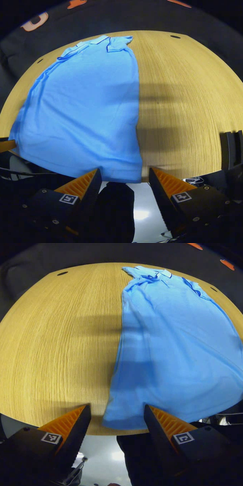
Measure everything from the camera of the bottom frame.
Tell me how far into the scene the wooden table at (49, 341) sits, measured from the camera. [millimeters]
Close to 175 mm.
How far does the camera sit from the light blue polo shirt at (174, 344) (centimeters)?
About 17.7 cm from the camera.
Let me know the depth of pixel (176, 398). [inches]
That's 6.0 in.
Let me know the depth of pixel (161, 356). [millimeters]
The depth is 169 mm.
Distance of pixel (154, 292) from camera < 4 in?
no
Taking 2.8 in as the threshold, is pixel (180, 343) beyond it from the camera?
yes
